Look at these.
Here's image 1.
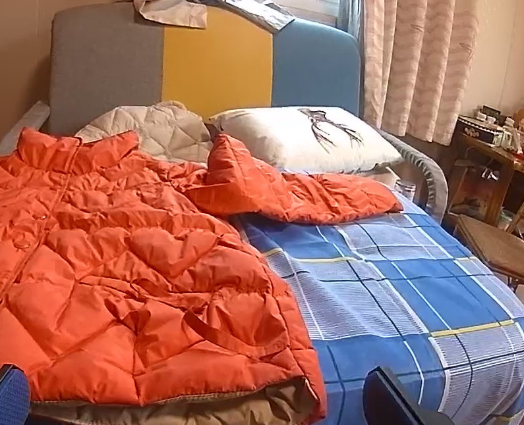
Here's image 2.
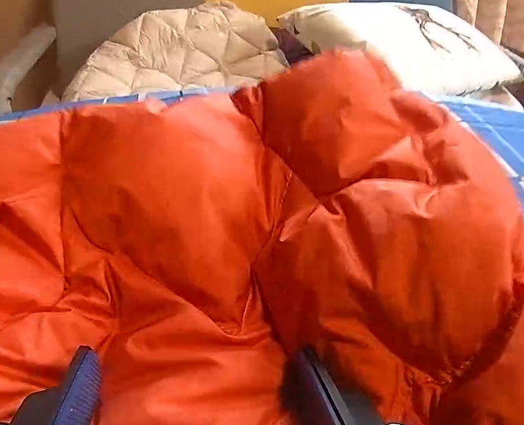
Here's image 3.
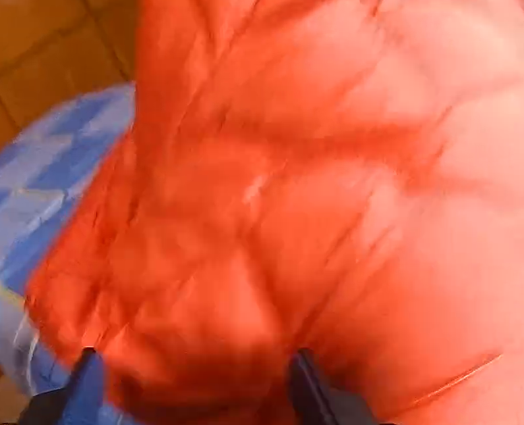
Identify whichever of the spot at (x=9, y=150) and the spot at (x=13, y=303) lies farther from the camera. The spot at (x=9, y=150), by depth.
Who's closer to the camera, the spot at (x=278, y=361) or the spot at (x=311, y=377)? The spot at (x=311, y=377).
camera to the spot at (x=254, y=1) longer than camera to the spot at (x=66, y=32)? Nope.
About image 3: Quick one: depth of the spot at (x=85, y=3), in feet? 3.3 feet.
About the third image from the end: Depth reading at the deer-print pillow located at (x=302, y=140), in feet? Somewhere near 3.6 feet.
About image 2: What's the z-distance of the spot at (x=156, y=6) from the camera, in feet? I'd say 2.8 feet.
